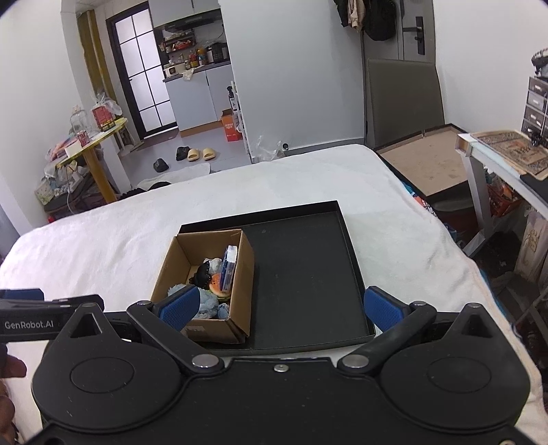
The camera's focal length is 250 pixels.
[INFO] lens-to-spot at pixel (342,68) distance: 146.4 cm
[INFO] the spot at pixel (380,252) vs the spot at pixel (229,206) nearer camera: The spot at pixel (380,252)
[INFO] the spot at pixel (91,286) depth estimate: 54.5 cm
